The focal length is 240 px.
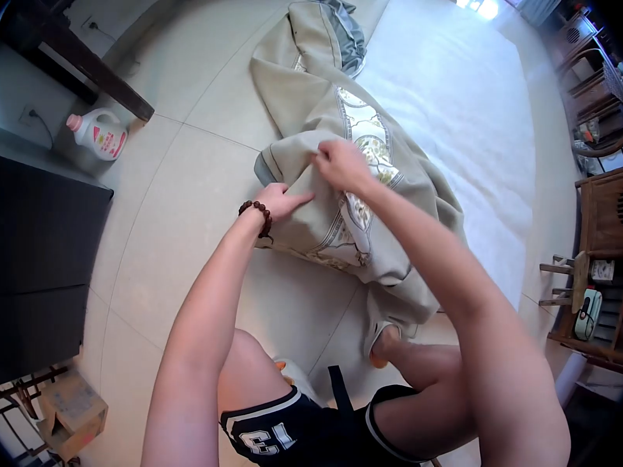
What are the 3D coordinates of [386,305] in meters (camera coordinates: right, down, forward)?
(0.204, 0.196, 0.609)

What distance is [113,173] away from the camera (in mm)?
691

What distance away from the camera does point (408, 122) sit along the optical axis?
0.697 meters

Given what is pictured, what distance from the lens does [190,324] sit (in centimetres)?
25.3

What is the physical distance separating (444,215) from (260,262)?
52.2cm

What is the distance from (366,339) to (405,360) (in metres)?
0.234

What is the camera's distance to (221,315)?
288mm

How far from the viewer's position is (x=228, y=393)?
0.310 metres

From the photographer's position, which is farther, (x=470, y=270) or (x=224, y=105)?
(x=224, y=105)

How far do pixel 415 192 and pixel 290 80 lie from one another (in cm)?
51.8

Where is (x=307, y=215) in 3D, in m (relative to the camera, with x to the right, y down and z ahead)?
(-0.007, -0.035, 0.462)

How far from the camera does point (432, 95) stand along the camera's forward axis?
708 millimetres

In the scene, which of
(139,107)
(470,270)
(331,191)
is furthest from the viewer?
(139,107)

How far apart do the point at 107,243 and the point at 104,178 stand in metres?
0.269

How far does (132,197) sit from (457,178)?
117.1 centimetres

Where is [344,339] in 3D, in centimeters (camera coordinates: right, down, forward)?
(10.6, 33.5, 70.0)

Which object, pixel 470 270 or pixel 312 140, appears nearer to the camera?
pixel 470 270

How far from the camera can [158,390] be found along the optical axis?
0.193 meters

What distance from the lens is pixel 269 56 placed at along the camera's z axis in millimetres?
686

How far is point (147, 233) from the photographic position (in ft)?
2.322

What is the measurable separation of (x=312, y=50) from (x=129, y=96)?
2.275 feet

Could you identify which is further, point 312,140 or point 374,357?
point 374,357

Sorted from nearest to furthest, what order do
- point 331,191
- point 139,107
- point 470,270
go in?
point 470,270 < point 331,191 < point 139,107
